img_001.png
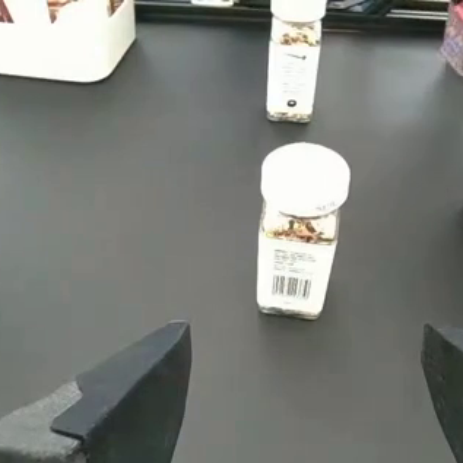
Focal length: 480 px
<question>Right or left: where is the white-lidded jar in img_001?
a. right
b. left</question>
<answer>a</answer>
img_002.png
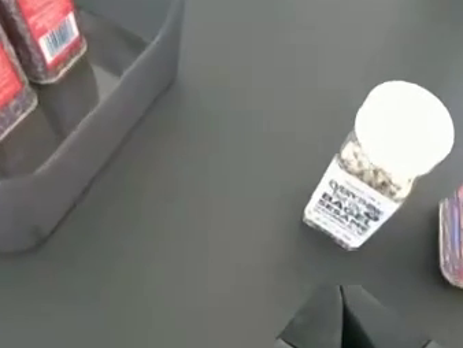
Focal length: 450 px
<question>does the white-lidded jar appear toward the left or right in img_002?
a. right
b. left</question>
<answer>a</answer>
